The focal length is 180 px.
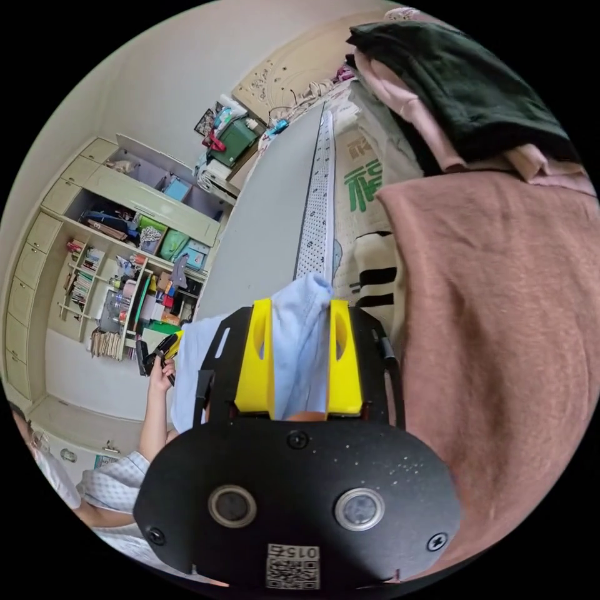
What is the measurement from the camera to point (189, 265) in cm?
214.8

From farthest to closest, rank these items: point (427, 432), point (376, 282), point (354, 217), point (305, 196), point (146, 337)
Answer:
1. point (146, 337)
2. point (305, 196)
3. point (354, 217)
4. point (376, 282)
5. point (427, 432)

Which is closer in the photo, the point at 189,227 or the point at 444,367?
the point at 444,367

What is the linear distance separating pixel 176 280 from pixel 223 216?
1.461 metres

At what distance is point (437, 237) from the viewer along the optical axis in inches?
3.29

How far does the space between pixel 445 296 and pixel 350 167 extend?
31.1 centimetres

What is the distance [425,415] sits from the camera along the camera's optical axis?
80 mm

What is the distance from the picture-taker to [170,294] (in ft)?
6.456

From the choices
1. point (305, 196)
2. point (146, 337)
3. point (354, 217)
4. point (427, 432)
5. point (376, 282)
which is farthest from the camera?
point (146, 337)

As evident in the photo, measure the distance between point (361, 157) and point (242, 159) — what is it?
1.891 meters

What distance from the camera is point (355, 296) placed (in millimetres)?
196

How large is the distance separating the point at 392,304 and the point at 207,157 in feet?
7.859

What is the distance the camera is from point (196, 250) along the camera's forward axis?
2233 mm

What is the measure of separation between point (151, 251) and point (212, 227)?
965 millimetres

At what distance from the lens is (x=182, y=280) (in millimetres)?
1588

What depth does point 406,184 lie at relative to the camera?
97 millimetres

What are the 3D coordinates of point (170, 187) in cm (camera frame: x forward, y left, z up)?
(180.3, 182.3, 165.7)

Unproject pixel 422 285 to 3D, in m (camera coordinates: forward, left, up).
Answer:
(0.088, -0.074, 0.010)

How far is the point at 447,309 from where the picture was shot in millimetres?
80

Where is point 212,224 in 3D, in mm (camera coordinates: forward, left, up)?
(2322, 1281, 1183)

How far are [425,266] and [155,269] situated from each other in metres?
2.662

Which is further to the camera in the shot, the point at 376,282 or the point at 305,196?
the point at 305,196

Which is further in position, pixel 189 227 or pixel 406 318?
pixel 189 227
